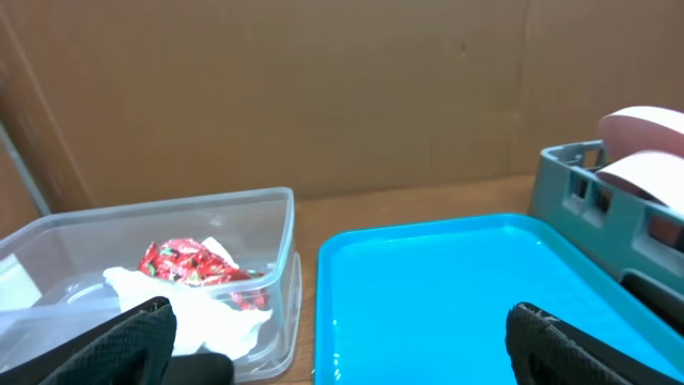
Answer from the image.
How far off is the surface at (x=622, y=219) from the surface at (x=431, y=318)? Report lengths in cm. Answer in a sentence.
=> The real-world distance between the surface at (x=431, y=318) and the surface at (x=622, y=219) is approximately 21.7 cm.
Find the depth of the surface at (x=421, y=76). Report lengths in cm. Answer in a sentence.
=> The camera's distance to the surface at (x=421, y=76) comes out to 56.4 cm.
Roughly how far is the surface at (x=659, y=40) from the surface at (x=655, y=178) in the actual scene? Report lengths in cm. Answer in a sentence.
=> The distance from the surface at (x=659, y=40) to the surface at (x=655, y=178) is 39.8 cm.
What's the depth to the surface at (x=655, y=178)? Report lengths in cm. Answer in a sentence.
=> The camera sees the surface at (x=655, y=178) at a depth of 31.8 cm.
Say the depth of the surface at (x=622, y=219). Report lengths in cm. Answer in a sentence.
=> From the viewpoint of this photo, the surface at (x=622, y=219) is 34.6 cm away.
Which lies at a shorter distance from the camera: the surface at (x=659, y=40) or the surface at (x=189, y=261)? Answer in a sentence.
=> Measured from the camera, the closer of the surface at (x=659, y=40) and the surface at (x=189, y=261) is the surface at (x=189, y=261).
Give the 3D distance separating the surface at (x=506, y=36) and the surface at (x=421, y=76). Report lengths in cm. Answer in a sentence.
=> From the surface at (x=506, y=36) to the surface at (x=421, y=76) it is 14.3 cm.
